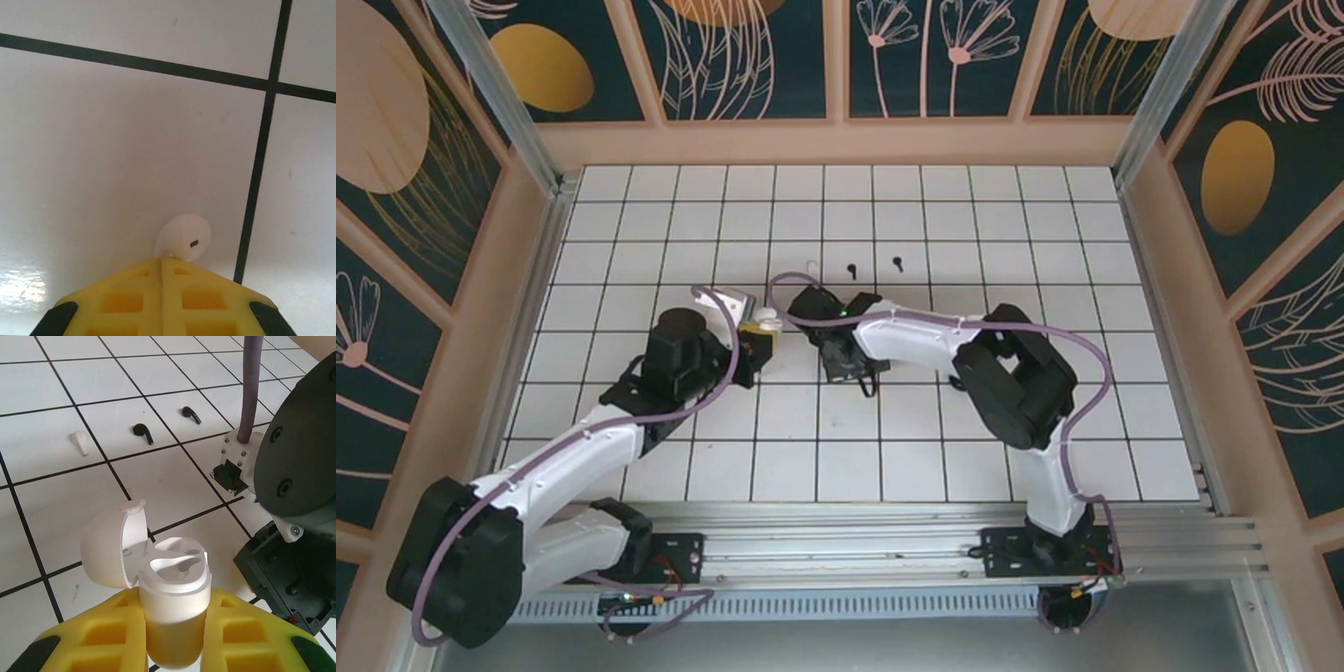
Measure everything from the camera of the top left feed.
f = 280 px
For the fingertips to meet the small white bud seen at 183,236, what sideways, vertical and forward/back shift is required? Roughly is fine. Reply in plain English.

8 mm right, 7 mm up and 11 mm forward from the fingertips.

